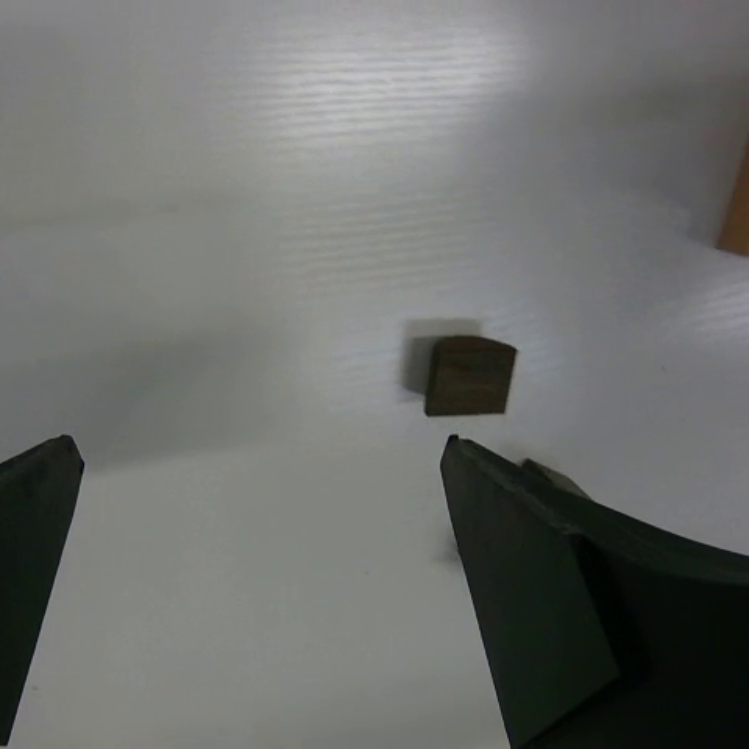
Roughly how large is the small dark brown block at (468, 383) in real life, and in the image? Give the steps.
True span ~ 3.2 cm
Opposite edges: (464, 414), (476, 337)
Span in pixels = sqrt((476 - 464)**2 + (414 - 337)**2) = 78 px
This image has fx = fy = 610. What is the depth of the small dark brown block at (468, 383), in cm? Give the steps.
Distance from the camera = focal length * true span / span in pixels = 610 * 3.2 / 78 = 25.0 cm
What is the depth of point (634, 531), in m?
0.086
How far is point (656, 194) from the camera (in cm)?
24.6
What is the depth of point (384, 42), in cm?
20.7
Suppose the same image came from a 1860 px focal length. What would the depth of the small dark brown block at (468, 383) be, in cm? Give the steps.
Distance from the camera = focal length * true span / span in pixels = 1860 * 3.2 / 78 = 76.3 cm
